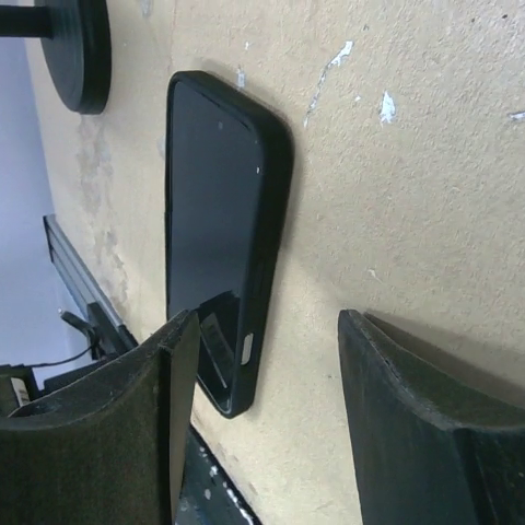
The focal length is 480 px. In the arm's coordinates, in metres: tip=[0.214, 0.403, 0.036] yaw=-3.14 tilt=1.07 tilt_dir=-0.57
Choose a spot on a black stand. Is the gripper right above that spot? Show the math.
Black stand: at (69, 22)
Spot straight below the gripper: (326, 300)
Gap right in the image ≈ -0.211 m
Gap up in the image ≈ 0.098 m
Image right, in the arm's axes = (cos(yaw), sin(yaw)) = (cos(-3.14), sin(-3.14)) = (-1.000, -0.002)
Image up, in the arm's axes = (-sin(yaw), cos(yaw)) = (0.002, -1.000)
Move = gap right × image right + gap up × image up = -0.211 × (-1.000, -0.002) + 0.098 × (0.002, -1.000) = (0.211, -0.098) m
New position = tip + move = (0.214, 0.403) + (0.211, -0.098) = (0.425, 0.305) m
Length of the move = √(0.211² + (-0.098)²) = 0.233 m
Lined up (within 0.02 m)? 0.233 ≥ 0.02, so no
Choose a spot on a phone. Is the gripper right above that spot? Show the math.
Phone: at (228, 147)
Spot straight below the gripper: (326, 300)
Gap right in the image ≈ -0.042 m
Gap up in the image ≈ 0.047 m
Image right, in the arm's axes = (cos(yaw), sin(yaw)) = (cos(-3.14), sin(-3.14)) = (-1.000, -0.002)
Image up, in the arm's axes = (-sin(yaw), cos(yaw)) = (0.002, -1.000)
Move = gap right × image right + gap up × image up = -0.042 × (-1.000, -0.002) + 0.047 × (0.002, -1.000) = (0.042, -0.047) m
New position = tip + move = (0.214, 0.403) + (0.042, -0.047) = (0.256, 0.356) m
Length of the move = √(0.042² + (-0.047)²) = 0.063 m
Lined up (within 0.02 m)? 0.063 ≥ 0.02, so no
